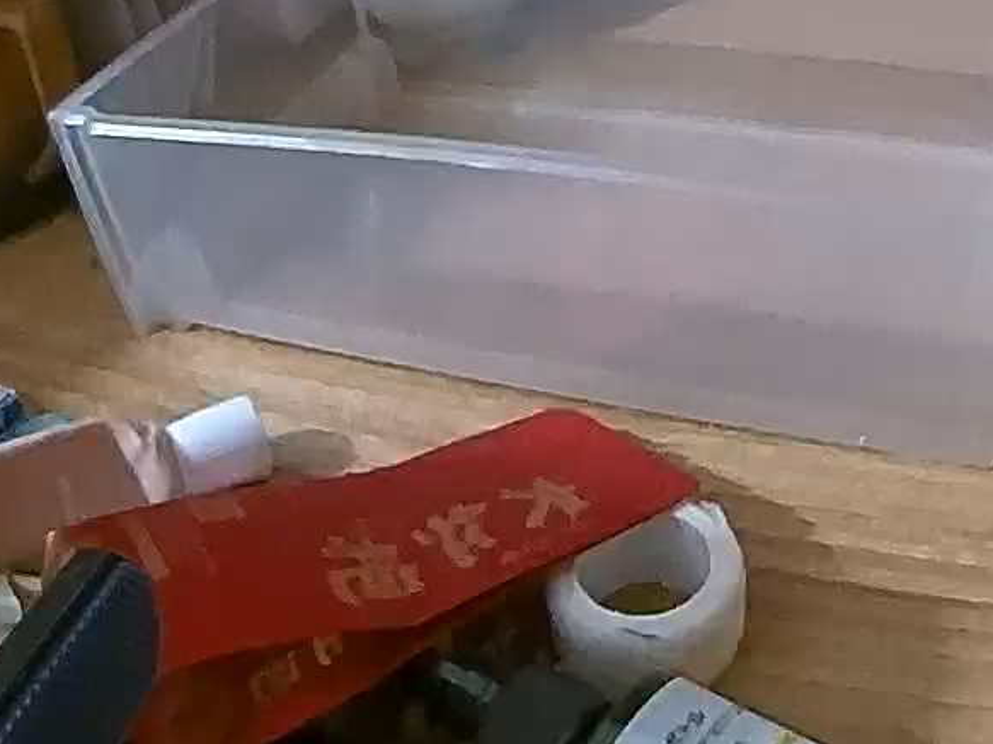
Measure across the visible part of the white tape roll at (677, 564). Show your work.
Real span ≈ 3.7 cm
Opposite edges: (551, 616), (744, 584)
Apparent span = √((744 − 551)² + (616 − 584)²) = 196 px
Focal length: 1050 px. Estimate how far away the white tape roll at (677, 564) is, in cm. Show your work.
Distance from the camera = focal length × real span / apparent span = 1050 × 3.7 / 196 = 19.8 cm
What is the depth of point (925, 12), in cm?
32.8
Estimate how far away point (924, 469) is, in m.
0.24
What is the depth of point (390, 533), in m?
0.20
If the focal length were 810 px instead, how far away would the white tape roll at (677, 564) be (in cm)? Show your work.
Distance from the camera = focal length × real span / apparent span = 810 × 3.7 / 196 = 15.3 cm
